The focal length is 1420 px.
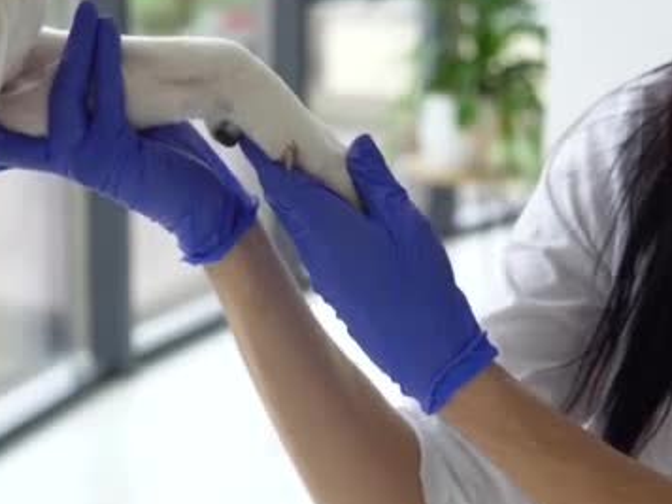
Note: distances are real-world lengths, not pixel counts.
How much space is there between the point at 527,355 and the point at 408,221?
9.7 inches

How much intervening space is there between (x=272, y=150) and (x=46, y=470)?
186 cm

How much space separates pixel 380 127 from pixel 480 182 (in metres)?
0.57

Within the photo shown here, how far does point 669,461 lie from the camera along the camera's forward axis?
1.33m

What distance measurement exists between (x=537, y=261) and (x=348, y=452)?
259mm

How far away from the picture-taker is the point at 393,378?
1.14 meters

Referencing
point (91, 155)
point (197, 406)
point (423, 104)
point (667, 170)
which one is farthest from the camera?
point (423, 104)

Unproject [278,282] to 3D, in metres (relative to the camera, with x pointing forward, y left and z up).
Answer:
(1.22, 0.05, -0.03)

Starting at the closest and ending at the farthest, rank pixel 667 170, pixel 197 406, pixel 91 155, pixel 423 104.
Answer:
pixel 91 155
pixel 667 170
pixel 197 406
pixel 423 104

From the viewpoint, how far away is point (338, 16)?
14.3 ft

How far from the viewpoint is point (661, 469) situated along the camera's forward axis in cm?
134

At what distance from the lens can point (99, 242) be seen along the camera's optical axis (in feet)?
10.7

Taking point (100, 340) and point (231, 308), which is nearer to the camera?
point (231, 308)

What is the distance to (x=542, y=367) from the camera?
4.36 feet

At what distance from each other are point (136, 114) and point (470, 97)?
2933 mm

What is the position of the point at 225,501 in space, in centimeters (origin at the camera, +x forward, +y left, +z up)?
(269, 21, -47)

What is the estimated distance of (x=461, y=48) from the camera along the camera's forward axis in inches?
161

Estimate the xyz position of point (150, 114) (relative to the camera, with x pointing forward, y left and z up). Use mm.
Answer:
(1095, 144, 107)

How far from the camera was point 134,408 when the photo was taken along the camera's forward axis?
3.20 metres

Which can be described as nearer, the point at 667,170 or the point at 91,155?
the point at 91,155

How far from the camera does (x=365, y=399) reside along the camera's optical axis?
1.28 metres

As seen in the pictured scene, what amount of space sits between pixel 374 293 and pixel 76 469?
1.84 metres

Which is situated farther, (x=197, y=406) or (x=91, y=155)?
(x=197, y=406)
